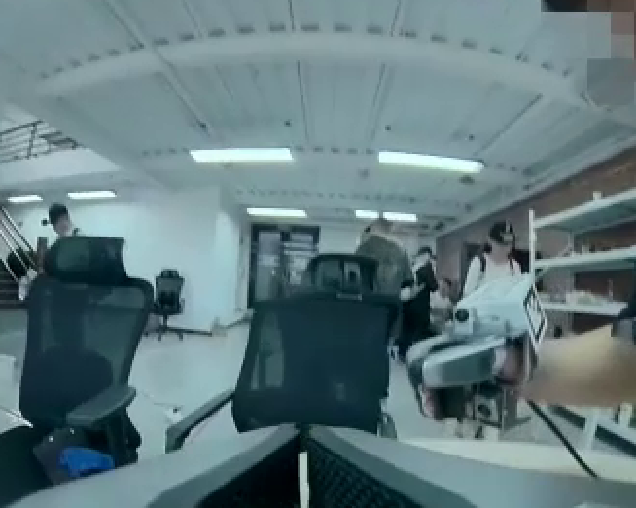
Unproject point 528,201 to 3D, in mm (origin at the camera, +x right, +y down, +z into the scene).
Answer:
(3171, -838, 3968)

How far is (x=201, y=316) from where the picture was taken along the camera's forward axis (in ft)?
16.272

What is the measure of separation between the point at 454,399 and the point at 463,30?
2.508 meters

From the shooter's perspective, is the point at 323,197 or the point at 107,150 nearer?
the point at 107,150

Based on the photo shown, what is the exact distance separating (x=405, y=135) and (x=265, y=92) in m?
1.705

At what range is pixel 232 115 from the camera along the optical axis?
10.410 feet

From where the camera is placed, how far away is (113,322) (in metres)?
0.831

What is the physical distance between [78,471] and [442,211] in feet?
19.364

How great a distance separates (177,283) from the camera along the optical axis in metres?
4.912

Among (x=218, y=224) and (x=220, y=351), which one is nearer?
(x=220, y=351)

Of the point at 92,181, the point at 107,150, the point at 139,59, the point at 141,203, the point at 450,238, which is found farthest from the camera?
the point at 450,238

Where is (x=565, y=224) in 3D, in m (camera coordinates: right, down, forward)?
(2.605, -0.353, 2.635)

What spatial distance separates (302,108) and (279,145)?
0.939 meters

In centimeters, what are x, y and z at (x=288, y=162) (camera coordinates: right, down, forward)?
(-43.0, -138.6, 435.4)

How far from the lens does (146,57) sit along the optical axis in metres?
1.979

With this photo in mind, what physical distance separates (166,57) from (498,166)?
167.00 inches

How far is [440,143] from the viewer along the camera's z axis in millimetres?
3468

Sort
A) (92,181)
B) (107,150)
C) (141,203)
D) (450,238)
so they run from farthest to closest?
(450,238), (141,203), (92,181), (107,150)

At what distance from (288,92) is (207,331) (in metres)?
4.080

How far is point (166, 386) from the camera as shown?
2517mm

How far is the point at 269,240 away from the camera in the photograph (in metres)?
5.341

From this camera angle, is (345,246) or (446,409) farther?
(345,246)

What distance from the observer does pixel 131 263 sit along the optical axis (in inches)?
197.18
